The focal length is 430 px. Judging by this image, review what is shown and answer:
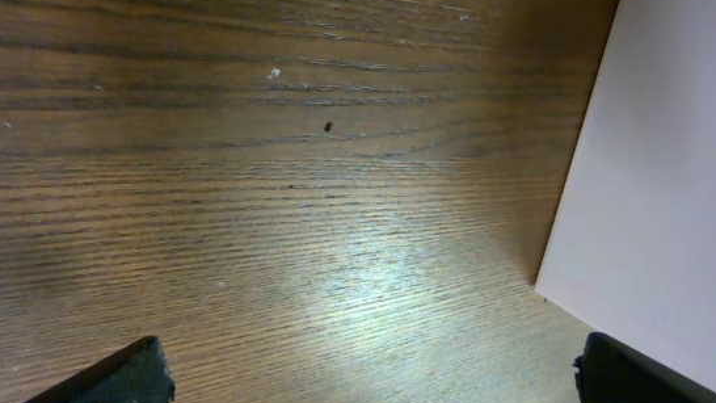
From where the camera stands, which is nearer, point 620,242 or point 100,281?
point 100,281

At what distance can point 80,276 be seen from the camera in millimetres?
105

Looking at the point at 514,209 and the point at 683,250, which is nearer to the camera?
the point at 683,250

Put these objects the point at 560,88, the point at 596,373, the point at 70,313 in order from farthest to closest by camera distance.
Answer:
1. the point at 560,88
2. the point at 70,313
3. the point at 596,373

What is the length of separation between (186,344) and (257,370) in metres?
0.028

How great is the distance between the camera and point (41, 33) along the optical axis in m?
0.086

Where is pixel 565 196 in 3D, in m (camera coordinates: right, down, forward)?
(0.095, -0.002, 0.191)

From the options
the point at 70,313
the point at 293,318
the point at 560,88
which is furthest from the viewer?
the point at 560,88

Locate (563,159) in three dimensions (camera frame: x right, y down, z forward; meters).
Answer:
(0.091, -0.019, 0.185)

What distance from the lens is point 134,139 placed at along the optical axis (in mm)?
100

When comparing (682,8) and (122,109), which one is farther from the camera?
(682,8)

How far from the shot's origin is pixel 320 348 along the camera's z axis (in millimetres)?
153

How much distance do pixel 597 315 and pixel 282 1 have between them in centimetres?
17.5

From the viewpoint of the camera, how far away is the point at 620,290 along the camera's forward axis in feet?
0.559

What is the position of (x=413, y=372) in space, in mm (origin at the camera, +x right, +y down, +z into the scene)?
(25, 76, 187)

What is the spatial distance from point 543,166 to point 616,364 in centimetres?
11.6

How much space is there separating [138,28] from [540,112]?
141mm

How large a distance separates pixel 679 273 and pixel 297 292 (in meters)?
0.140

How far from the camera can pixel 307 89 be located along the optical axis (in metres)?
0.116

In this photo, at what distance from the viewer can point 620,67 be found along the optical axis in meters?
0.166

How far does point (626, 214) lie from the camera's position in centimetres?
16.7

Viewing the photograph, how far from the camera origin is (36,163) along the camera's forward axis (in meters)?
0.093

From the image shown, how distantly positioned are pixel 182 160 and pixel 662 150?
0.542ft
